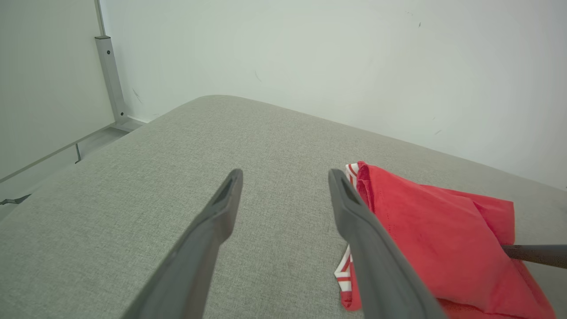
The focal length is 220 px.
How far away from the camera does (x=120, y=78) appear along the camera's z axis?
2.456 feet

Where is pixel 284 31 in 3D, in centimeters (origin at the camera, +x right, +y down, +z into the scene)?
(0.6, -32.5, 56.9)

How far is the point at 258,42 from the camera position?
597 millimetres

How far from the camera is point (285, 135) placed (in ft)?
1.216

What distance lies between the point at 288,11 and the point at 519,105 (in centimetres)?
65.1

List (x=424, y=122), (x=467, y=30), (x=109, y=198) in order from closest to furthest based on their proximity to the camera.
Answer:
1. (x=109, y=198)
2. (x=467, y=30)
3. (x=424, y=122)

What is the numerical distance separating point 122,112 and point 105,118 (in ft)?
0.203

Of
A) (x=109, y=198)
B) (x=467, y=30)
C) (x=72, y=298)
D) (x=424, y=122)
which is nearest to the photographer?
(x=72, y=298)

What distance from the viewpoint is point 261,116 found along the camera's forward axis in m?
0.424

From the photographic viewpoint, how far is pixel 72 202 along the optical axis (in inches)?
8.65

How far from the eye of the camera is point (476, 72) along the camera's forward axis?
51.9cm

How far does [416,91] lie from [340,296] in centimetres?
57.6

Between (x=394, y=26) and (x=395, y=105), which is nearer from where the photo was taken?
(x=394, y=26)

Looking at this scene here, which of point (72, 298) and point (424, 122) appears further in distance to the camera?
point (424, 122)

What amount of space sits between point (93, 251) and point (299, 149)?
0.264 metres

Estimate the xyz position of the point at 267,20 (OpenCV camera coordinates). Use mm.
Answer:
(-40, -352, 565)

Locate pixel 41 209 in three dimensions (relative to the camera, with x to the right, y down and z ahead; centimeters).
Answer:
(-25.1, 5.8, 21.1)

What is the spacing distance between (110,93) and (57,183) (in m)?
0.614

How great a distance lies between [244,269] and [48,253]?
0.176 meters

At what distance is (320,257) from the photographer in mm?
205

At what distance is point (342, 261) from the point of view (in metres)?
0.202

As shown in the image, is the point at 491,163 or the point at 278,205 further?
the point at 491,163

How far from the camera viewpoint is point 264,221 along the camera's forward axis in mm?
227
